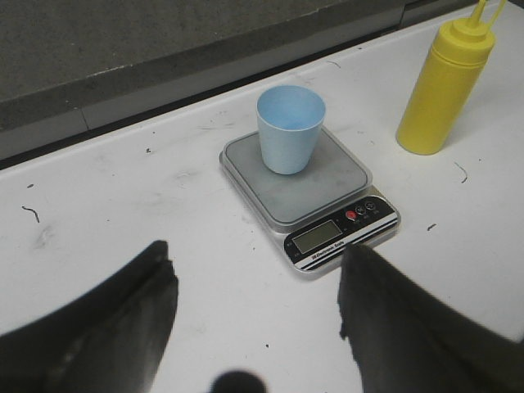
(1) Give me the depth of the cup at (289, 140). Use mm.
Solution: Approx. 414 millimeters.
(2) From this photo, how wide is the cup at (289, 140)? Use mm.
Solution: Approx. 66 millimeters.
(3) What is the true length of the cup at (289, 140), not its size in pixels? Use mm.
Solution: Approx. 99 millimeters.
